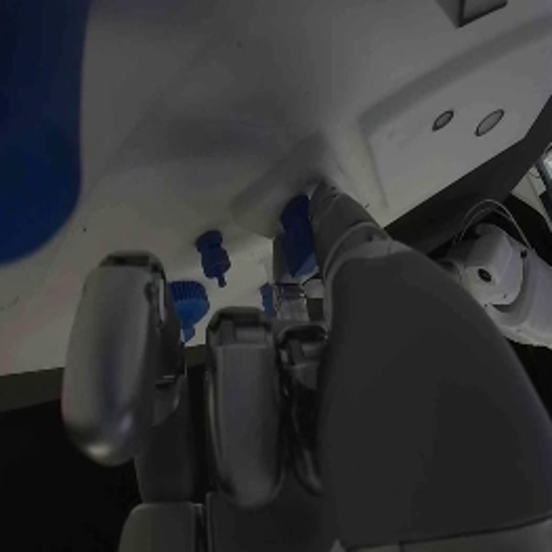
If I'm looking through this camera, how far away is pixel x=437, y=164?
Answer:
6.6in
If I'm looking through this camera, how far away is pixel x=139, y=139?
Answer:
3.1in
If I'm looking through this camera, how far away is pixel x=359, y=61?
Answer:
3.4in
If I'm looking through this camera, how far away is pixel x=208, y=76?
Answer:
2.9in
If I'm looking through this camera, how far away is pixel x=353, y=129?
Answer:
4.6in
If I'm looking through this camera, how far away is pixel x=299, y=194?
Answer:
5.2in
